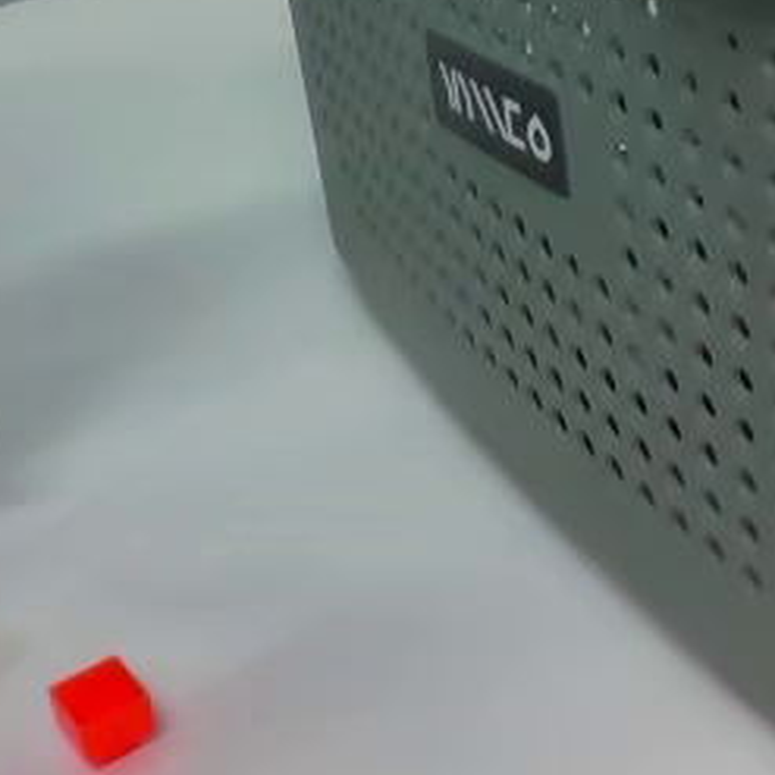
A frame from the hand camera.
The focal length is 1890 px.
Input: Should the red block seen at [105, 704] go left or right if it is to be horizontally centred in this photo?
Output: right
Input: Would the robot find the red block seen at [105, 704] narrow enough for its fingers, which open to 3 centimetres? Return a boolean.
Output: true
